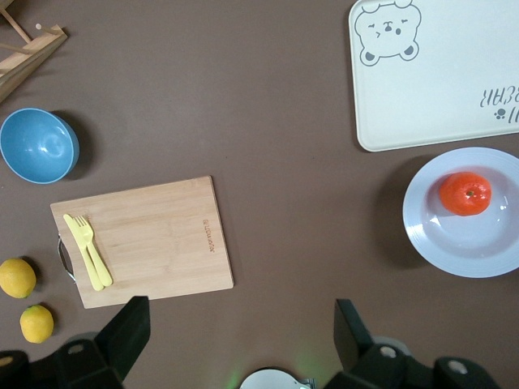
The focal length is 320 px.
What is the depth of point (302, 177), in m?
0.616
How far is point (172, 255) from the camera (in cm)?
64.3
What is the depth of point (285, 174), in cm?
61.5
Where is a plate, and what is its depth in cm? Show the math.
Position in the image: (469, 243)
Edge pixels: (461, 148), (461, 275)
Size in the image = 275 − 148 = 127 px
Actual size ≈ 25.3 cm
Depth = focal length × actual size ÷ size in the image = 320 × 25.3 ÷ 127 = 63.7 cm
